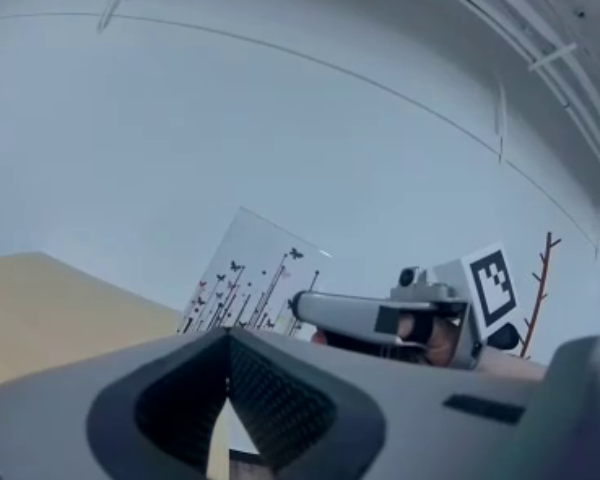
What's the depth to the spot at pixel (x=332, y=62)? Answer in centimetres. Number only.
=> 109.5
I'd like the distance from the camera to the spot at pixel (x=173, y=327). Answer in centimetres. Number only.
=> 80.3
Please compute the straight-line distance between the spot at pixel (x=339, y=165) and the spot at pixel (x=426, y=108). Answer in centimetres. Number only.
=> 68.0
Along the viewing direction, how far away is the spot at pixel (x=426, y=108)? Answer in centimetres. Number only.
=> 126.8
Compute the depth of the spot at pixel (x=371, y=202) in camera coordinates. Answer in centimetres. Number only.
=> 118.7
